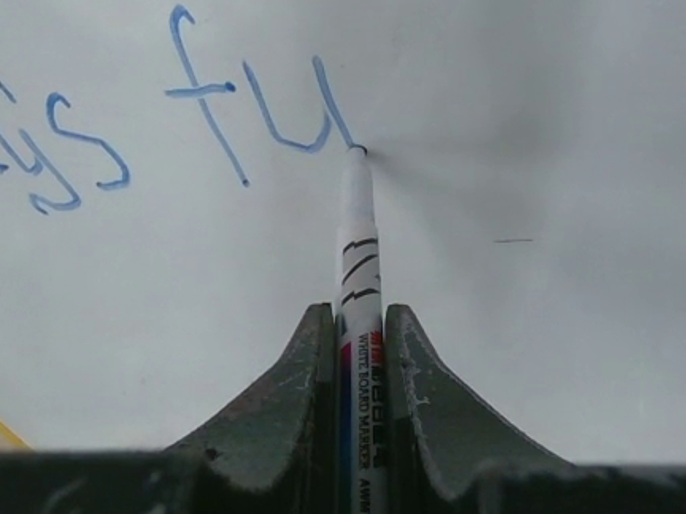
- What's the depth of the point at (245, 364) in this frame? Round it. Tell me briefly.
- It's 27 cm away.
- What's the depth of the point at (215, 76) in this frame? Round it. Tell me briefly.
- It's 18 cm away.
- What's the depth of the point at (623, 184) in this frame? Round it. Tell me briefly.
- It's 17 cm away.
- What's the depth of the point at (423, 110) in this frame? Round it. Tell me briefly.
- It's 17 cm away.
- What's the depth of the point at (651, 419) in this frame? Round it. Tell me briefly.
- It's 24 cm away.
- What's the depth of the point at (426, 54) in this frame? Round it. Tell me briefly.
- It's 16 cm away.
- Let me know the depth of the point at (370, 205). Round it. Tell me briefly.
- About 16 cm.
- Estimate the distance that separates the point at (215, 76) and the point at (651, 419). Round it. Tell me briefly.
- Around 19 cm, point to point.
